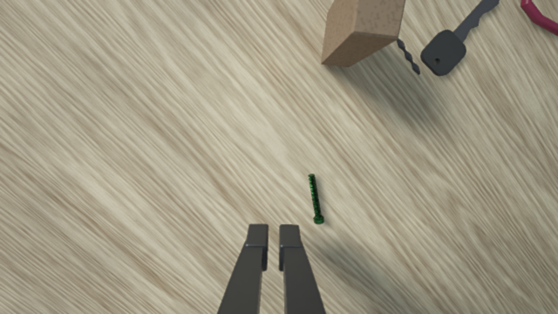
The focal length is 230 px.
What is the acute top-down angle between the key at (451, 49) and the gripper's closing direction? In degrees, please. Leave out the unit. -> 51
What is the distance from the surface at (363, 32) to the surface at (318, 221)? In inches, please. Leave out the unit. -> 4.6
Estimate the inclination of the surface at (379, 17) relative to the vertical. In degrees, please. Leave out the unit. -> 90
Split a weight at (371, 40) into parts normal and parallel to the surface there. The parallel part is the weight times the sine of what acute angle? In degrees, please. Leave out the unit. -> 89
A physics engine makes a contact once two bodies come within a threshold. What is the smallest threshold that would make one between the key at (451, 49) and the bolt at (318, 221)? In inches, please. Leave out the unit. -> 3.9
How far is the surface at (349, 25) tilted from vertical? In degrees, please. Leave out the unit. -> 1
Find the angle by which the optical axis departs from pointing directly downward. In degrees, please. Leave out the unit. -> 12
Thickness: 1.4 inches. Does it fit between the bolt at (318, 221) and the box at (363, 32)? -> yes
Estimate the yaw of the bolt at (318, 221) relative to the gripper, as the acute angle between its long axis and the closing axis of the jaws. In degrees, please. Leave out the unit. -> 78
